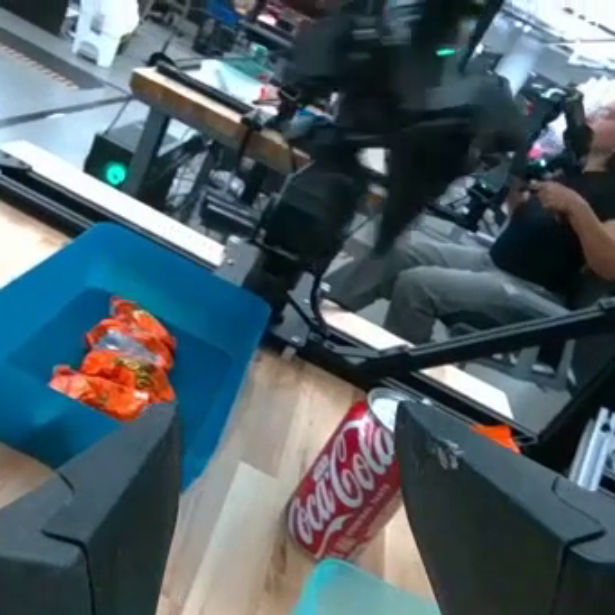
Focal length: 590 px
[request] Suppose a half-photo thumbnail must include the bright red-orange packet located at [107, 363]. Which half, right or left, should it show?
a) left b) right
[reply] a
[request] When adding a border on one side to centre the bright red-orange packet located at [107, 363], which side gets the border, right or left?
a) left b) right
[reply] a
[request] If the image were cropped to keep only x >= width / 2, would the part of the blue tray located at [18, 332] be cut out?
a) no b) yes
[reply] b
